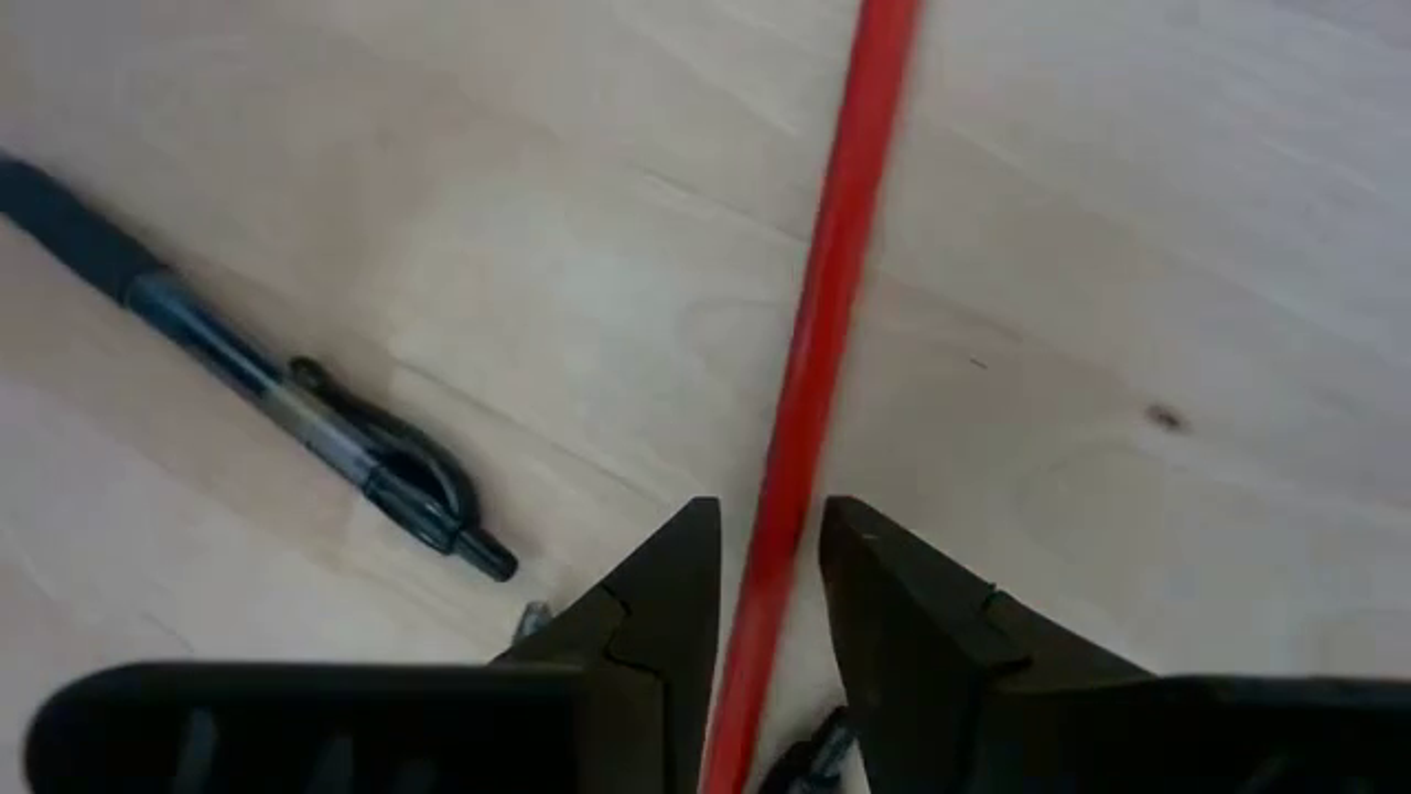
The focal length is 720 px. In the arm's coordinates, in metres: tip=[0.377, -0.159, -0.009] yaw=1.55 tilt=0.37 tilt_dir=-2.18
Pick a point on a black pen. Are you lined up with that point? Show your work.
Black pen: at (400, 466)
Spot straight below the gripper: (777, 528)
Offset right in the image ≈ -0.061 m
Offset up in the image ≈ 0.008 m
Image right, in the arm's axes = (cos(yaw), sin(yaw)) = (cos(1.55), sin(1.55)) = (0.021, 1.000)
Image up, in the arm's axes = (-sin(yaw), cos(yaw)) = (-1.000, 0.021)
Move = offset right × image right + offset up × image up = -0.061 × (0.021, 1.000) + 0.008 × (-1.000, 0.021) = (-0.009, -0.061) m
Target = tip + move = (0.377, -0.159) + (-0.009, -0.061) = (0.368, -0.220) m
Length of the move = √((-0.009)² + (-0.061)²) = 0.062 m
Lined up (within 0.02 m)? 0.062 ≥ 0.02, so no
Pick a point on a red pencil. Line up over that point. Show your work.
Red pencil: at (761, 629)
Spot straight below the gripper: (777, 528)
Offset right in the image ≈ -0.001 m
Offset up in the image ≈ -0.015 m
Image right, in the arm's axes = (cos(yaw), sin(yaw)) = (cos(1.55), sin(1.55)) = (0.021, 1.000)
Image up, in the arm's axes = (-sin(yaw), cos(yaw)) = (-1.000, 0.021)
Move = offset right × image right + offset up × image up = -0.001 × (0.021, 1.000) + (-0.015) × (-1.000, 0.021) = (0.015, -0.001) m
Target = tip + move = (0.377, -0.159) + (0.015, -0.001) = (0.392, -0.160) m
Length of the move = √(0.015² + (-0.001)²) = 0.015 m
Lined up already (within 0.02 m)? 0.015 < 0.02, so yes
